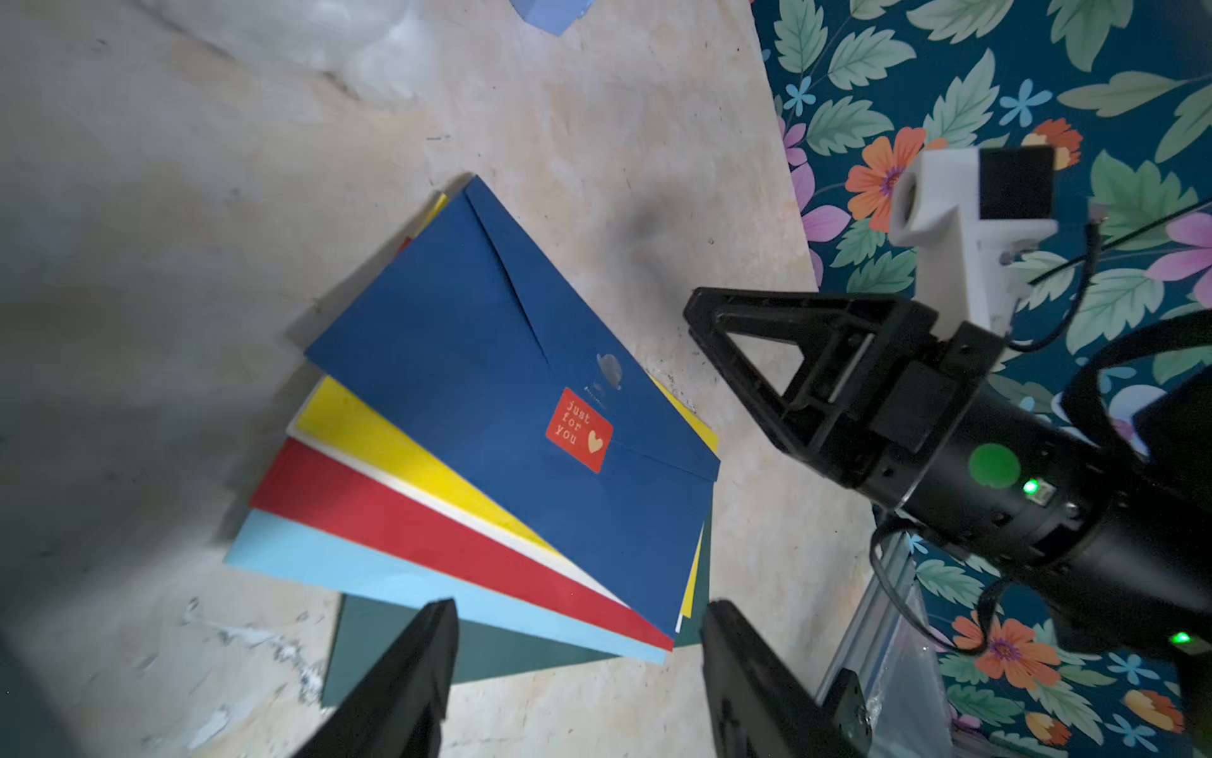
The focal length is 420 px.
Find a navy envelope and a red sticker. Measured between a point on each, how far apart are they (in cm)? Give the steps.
Navy envelope: at (461, 345), depth ~ 17.7 cm
Red sticker: at (578, 430), depth ~ 21.1 cm
Offset in the image plane ~ 6.1 cm
Depth offset = 21.1 - 17.7 = 3.4 cm
Straight-line distance = sqrt(offset in the image plane**2 + depth offset**2) = sqrt(6.1**2 + 3.4**2) = 7.0 cm
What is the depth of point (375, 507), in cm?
15.3
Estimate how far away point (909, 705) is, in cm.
46.6
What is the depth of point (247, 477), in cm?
13.9
